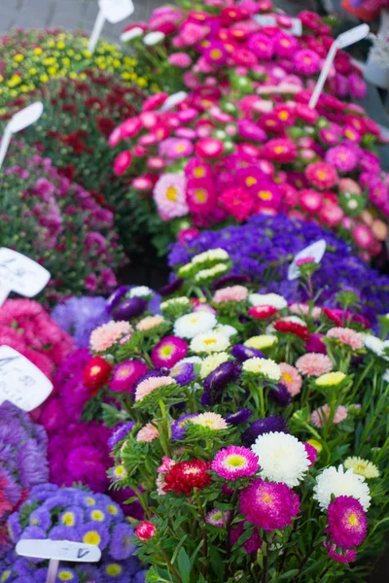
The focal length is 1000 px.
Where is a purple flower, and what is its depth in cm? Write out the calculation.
Location: (219, 382)
Endpoints: (202, 404), (234, 362)
Size in the image = √((234 − 202)² + (404 − 362)²) = 53 px
True size ≈ 5.9 cm
Distance from the camera = focal length × true size / size in the image = 1000 × 5.9 / 53 = 111.3 cm
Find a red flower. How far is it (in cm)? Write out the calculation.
Location: (188, 477)
Endpoints: (163, 486), (210, 467)
Size in the image = √((210 − 163)² + (486 − 467)²) = 51 px
True size ≈ 4.8 cm
Distance from the camera = focal length × true size / size in the image = 1000 × 4.8 / 51 = 94.1 cm
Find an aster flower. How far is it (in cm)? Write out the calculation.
Location: (268, 504)
Endpoints: (239, 497), (298, 512)
Size in the image = √((298 − 239)² + (512 − 497)²) = 61 px
True size ≈ 5.5 cm
Distance from the camera = focal length × true size / size in the image = 1000 × 5.5 / 61 = 90.2 cm
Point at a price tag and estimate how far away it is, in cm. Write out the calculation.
Location: (58, 550)
Endpoints: (17, 546), (100, 554)
Size in the image = √((100 − 17)² + (554 − 546)²) = 83 px
True size ≈ 9.3 cm
Distance from the camera = focal length × true size / size in the image = 1000 × 9.3 / 83 = 112.0 cm
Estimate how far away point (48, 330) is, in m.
1.59
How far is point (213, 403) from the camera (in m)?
1.15
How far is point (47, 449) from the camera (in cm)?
146.7
